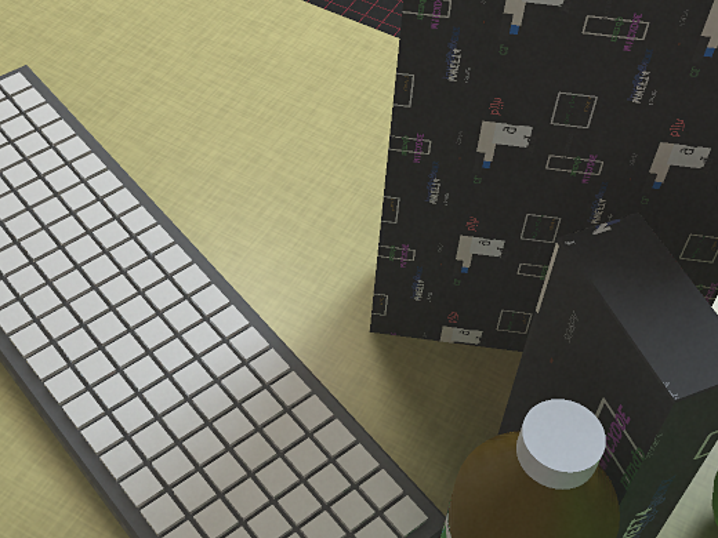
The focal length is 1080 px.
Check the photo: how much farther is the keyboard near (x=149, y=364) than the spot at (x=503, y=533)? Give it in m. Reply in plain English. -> The difference in camera distance, the keyboard near (x=149, y=364) minus the spot at (x=503, y=533), is 0.181 m.
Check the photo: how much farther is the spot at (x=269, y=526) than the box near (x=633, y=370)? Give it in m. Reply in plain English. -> The difference in camera distance, the spot at (x=269, y=526) minus the box near (x=633, y=370), is 0.118 m.
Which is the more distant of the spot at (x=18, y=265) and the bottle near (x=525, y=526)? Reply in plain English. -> In terms of distance to the camera, between the spot at (x=18, y=265) and the bottle near (x=525, y=526) the larger belongs to the spot at (x=18, y=265).
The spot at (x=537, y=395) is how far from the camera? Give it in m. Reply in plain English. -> The camera is separated from the spot at (x=537, y=395) by 0.507 m.
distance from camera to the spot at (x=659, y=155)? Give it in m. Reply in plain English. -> The spot at (x=659, y=155) lies at roughly 0.495 m from the camera.
